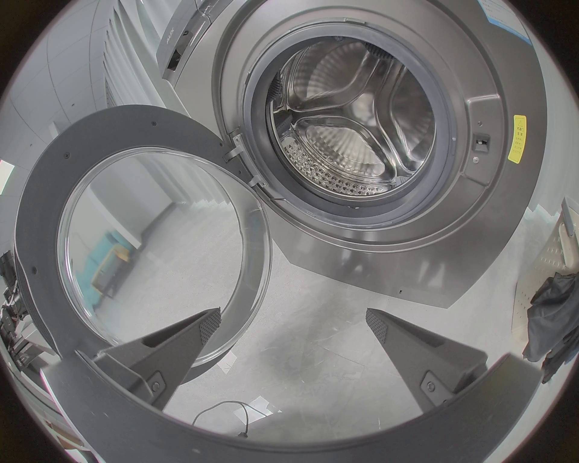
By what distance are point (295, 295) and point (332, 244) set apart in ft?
1.034

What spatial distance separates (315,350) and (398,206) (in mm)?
462

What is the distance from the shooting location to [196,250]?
45.29 inches

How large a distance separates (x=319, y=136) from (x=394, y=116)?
0.246 meters

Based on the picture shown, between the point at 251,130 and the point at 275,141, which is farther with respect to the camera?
the point at 275,141

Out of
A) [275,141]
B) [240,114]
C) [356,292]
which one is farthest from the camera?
[356,292]

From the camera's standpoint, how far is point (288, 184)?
1.111 feet

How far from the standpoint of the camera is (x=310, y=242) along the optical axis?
0.420 m

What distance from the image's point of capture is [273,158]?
0.312 metres

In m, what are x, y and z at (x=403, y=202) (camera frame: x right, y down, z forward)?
(0.167, -0.042, 0.197)

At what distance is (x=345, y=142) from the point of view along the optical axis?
1.466 ft

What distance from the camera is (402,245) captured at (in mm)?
248

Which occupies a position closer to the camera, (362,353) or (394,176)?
(362,353)

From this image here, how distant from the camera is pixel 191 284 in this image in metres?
0.882

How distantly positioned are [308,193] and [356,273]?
10.08 inches

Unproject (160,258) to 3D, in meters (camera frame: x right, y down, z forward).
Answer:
(-1.382, 0.288, 1.375)

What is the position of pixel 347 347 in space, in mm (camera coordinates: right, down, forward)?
(170, 342, 381)

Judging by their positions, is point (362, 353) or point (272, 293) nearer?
point (362, 353)

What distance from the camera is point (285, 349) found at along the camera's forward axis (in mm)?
446

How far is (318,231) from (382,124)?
1.130 feet

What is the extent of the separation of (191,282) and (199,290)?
0.122m

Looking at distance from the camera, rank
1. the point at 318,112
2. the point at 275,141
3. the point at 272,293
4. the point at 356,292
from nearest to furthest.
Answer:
the point at 275,141
the point at 318,112
the point at 356,292
the point at 272,293

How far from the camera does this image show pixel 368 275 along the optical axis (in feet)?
1.261
